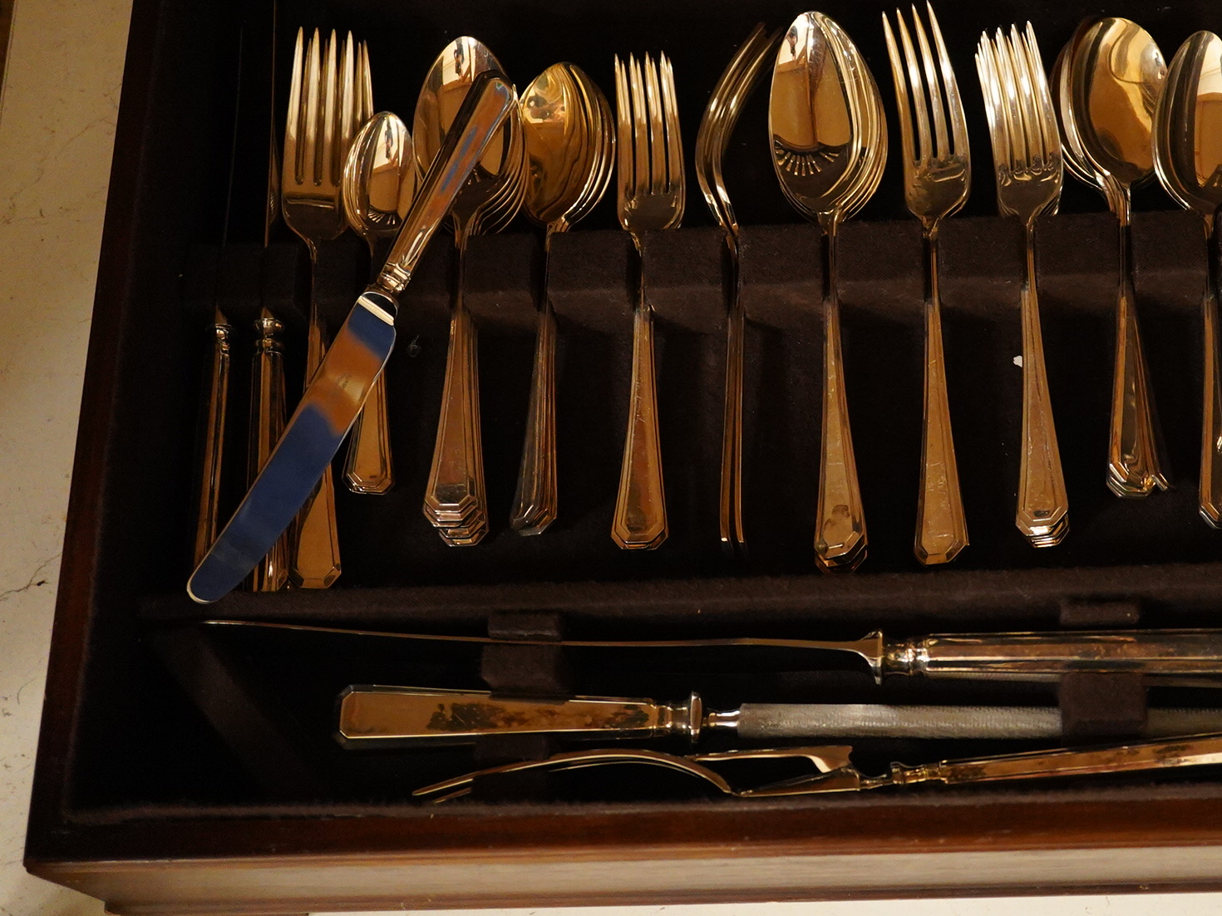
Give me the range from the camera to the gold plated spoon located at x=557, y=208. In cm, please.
around 65.5 centimetres
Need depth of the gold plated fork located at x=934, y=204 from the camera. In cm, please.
around 64.3 centimetres
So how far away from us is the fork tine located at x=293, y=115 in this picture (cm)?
around 66.3 centimetres
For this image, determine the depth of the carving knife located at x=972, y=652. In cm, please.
around 58.8 centimetres
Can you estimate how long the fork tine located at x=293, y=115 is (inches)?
around 2.1 inches
